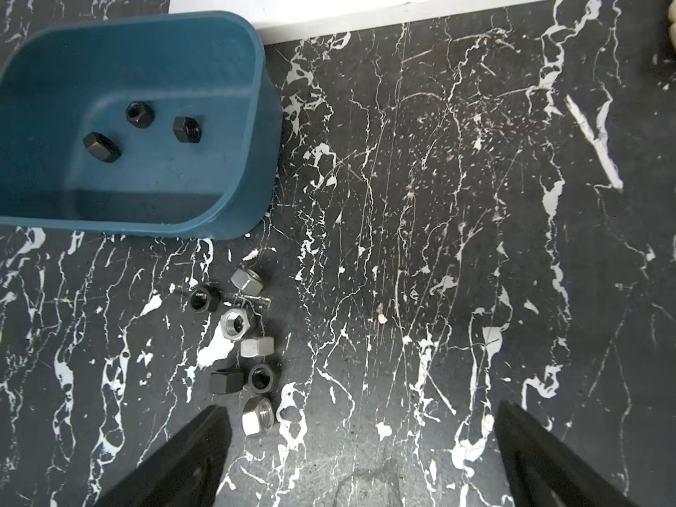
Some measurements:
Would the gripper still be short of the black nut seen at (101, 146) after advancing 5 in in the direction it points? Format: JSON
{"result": true}
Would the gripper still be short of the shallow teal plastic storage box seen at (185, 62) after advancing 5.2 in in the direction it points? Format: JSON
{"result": true}
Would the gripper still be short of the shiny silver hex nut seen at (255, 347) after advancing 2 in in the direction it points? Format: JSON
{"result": true}
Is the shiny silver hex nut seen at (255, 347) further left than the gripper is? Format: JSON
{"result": true}
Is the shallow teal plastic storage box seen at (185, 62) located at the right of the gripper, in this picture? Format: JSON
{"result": false}
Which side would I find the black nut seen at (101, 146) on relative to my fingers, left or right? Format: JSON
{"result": "left"}
